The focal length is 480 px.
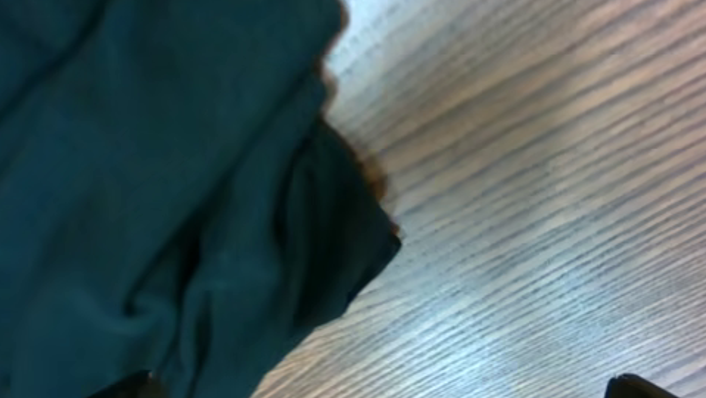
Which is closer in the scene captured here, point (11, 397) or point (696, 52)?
point (696, 52)

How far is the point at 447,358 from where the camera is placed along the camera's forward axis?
0.226 m

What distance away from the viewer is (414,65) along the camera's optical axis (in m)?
0.186

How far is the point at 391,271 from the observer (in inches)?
8.49

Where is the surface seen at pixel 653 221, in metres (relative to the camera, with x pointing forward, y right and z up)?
(0.192, 0.127, -0.009)

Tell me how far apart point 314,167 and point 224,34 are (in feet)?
0.196

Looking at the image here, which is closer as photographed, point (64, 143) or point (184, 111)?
point (184, 111)

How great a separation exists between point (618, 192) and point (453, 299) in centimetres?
8.4

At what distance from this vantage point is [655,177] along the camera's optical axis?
0.187 meters

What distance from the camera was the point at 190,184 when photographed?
18.3 cm

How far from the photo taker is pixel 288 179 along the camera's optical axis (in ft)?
0.618

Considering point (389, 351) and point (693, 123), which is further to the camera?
point (389, 351)

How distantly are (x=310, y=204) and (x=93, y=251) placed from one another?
3.54 inches

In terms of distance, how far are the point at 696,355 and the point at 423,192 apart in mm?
152

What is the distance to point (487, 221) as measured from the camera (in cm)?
20.2

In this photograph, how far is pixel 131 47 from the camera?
7.45 inches

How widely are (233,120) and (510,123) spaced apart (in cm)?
10.7

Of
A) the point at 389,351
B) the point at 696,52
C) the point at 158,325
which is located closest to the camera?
the point at 696,52

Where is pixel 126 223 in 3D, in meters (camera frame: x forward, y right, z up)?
(0.192, -0.088, -0.010)

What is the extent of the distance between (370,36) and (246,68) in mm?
48

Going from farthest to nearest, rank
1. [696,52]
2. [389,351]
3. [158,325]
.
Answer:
[389,351] → [158,325] → [696,52]

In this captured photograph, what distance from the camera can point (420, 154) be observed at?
0.196 metres

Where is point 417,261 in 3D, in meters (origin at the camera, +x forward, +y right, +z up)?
(0.212, 0.029, -0.028)
